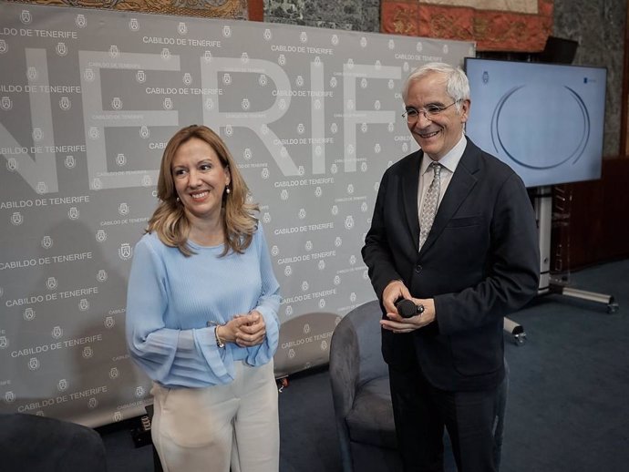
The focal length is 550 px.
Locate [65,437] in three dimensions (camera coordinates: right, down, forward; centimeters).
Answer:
(-64, 52, 142)

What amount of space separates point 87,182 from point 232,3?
1.38m

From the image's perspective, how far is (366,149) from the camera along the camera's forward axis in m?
3.68

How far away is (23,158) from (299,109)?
5.03 ft

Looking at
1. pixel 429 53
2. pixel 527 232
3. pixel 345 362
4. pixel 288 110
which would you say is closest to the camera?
pixel 527 232

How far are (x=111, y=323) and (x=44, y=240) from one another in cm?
55

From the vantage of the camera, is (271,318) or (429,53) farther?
(429,53)

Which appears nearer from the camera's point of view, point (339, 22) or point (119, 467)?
point (119, 467)

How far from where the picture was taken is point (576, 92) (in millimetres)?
4449

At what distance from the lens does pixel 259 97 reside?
3146mm

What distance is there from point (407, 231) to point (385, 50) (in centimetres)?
235

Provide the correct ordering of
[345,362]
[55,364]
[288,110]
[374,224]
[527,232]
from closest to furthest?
[527,232] → [374,224] → [345,362] → [55,364] → [288,110]

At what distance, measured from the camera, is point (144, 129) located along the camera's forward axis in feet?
9.19

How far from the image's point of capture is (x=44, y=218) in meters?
2.59

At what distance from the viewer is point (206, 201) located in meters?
1.62

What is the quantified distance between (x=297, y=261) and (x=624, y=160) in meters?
4.37

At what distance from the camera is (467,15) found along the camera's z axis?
4.29 m

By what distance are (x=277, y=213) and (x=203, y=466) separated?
6.20 feet

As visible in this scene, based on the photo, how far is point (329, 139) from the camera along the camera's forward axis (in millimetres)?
3479

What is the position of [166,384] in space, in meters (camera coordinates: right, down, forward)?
(-0.42, 0.43, 1.58)

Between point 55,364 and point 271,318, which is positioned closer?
point 271,318

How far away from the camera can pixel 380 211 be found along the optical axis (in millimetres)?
1849

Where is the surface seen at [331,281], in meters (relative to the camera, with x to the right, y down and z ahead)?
(0.11, 0.30, 3.63)
